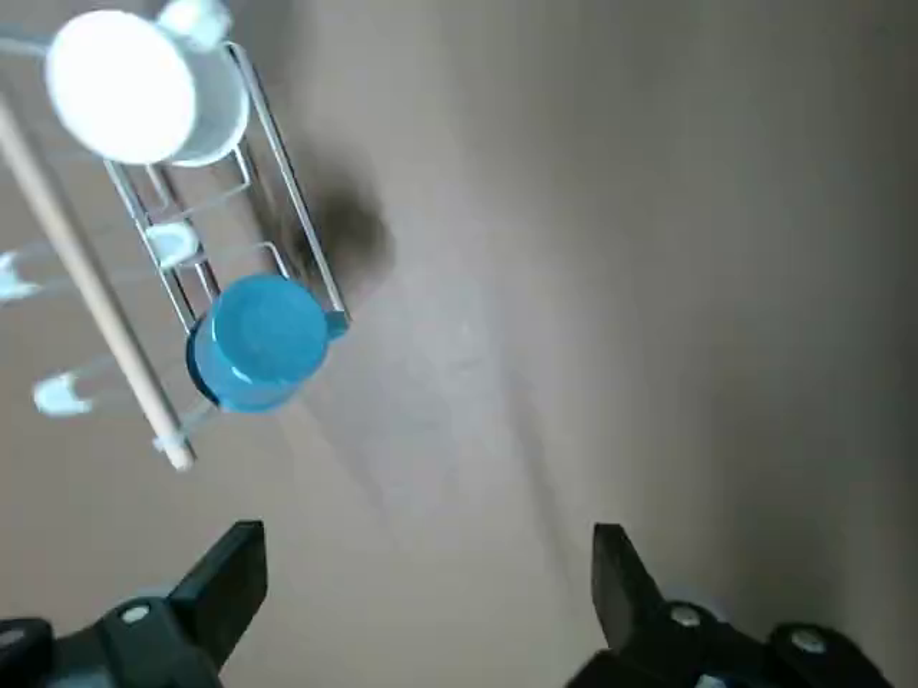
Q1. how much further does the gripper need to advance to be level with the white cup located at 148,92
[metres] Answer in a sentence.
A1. Counting only the direction the gripper points, the white cup located at 148,92 is ahead of the jaw tips by 0.115 m.

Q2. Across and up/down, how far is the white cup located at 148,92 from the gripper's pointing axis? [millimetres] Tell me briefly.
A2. It's 137 mm left and 156 mm up.

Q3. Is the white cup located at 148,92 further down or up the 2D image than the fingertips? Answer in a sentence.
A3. In the 2D image, the white cup located at 148,92 appears further up.

